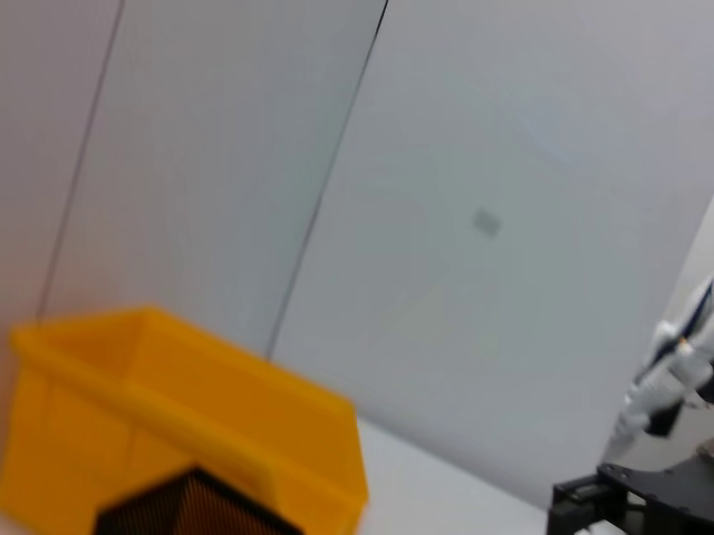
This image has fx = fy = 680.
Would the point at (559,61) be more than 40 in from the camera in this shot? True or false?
False.
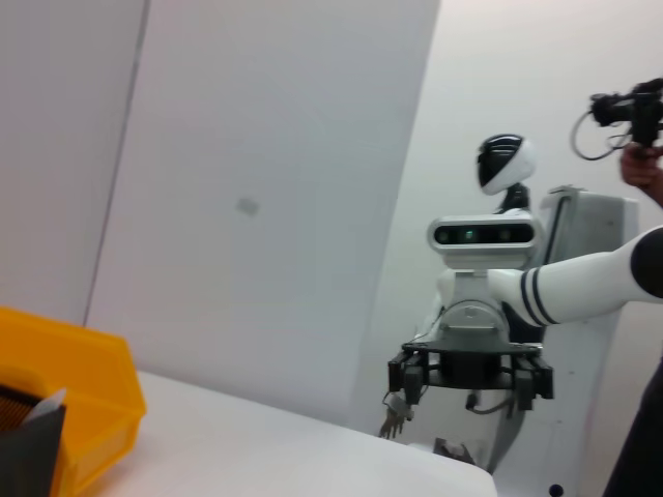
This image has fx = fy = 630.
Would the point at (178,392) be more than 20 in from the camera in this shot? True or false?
True.
